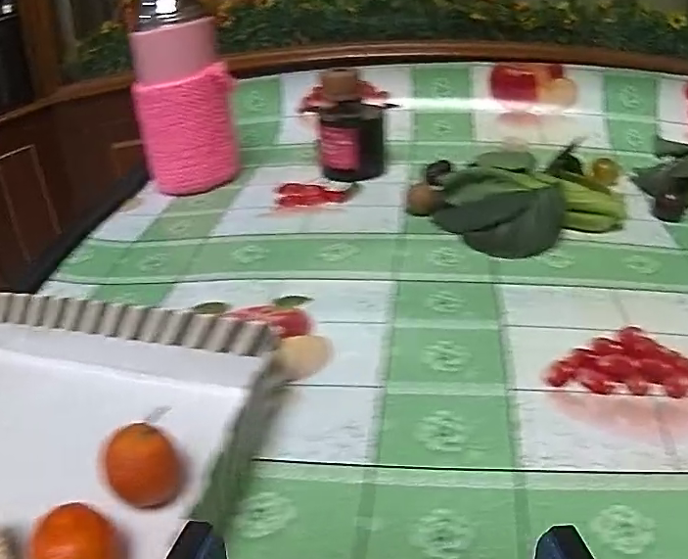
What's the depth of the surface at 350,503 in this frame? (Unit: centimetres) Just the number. 21.4
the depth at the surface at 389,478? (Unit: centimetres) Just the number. 22.3
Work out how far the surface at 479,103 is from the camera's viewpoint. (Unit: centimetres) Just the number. 58.8
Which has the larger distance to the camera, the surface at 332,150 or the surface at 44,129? surface at 44,129
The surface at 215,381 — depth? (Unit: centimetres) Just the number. 27.0
